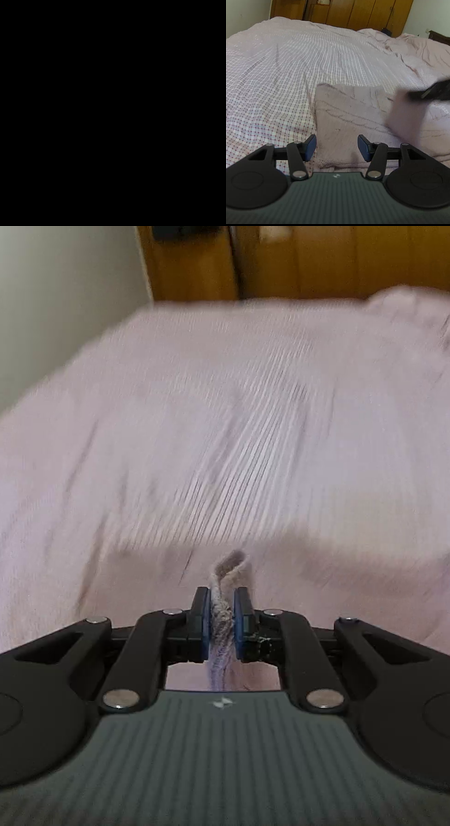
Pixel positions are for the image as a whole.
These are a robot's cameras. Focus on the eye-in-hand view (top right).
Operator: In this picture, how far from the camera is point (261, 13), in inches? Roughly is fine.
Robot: It's 67 in away.
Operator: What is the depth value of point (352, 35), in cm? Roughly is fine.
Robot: The camera is 88 cm from point (352, 35).
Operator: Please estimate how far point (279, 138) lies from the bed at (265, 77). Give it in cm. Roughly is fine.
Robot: 16 cm
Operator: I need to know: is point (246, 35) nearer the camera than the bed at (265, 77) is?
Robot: No.
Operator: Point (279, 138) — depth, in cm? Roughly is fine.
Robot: Close to 16 cm.
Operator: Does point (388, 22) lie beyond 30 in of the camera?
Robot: Yes.
